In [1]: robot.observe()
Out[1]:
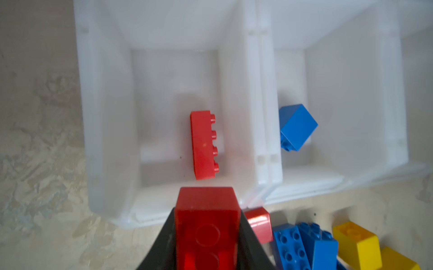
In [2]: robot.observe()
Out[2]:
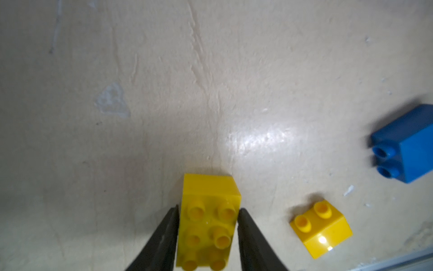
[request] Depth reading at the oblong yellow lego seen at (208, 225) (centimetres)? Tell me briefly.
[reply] Roughly 8.3 centimeters from the viewpoint.
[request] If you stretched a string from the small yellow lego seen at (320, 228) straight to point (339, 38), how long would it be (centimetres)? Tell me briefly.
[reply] Roughly 10.9 centimeters in a straight line.
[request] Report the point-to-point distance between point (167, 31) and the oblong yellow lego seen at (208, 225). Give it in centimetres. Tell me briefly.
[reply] About 9.7 centimeters apart.
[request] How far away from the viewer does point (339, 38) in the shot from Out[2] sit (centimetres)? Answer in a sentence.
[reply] I'd say 8.5 centimeters.
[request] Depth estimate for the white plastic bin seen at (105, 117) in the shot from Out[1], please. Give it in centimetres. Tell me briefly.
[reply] Looks like 10.0 centimeters.
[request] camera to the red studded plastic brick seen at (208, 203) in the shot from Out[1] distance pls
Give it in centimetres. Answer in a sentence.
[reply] It's about 7.4 centimeters away.
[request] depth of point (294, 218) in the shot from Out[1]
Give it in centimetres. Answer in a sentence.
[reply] Point (294, 218) in the shot from Out[1] sits about 20.4 centimeters away.
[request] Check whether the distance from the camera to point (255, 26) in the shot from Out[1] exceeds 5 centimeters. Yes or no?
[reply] Yes.
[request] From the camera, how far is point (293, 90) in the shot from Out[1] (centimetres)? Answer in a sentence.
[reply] The depth is 20.1 centimeters.
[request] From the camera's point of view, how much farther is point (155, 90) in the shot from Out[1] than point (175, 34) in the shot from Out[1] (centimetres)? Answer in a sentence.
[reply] Point (155, 90) in the shot from Out[1] sits 2.6 centimeters further back.
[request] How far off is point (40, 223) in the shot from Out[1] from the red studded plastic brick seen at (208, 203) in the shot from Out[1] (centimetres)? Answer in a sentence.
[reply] The distance is about 20.1 centimeters.
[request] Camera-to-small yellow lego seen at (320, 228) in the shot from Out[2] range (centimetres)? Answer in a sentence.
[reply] The small yellow lego seen at (320, 228) in the shot from Out[2] sits about 10.0 centimeters away.
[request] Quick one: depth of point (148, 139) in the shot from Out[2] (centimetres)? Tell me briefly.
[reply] Roughly 8.8 centimeters from the viewpoint.
